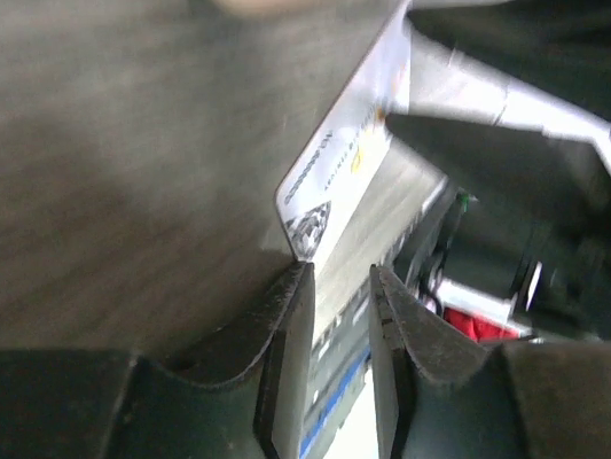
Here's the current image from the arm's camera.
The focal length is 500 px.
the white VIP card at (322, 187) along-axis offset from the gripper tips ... 2.0 centimetres
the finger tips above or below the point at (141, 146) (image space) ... below
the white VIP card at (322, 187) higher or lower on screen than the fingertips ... higher
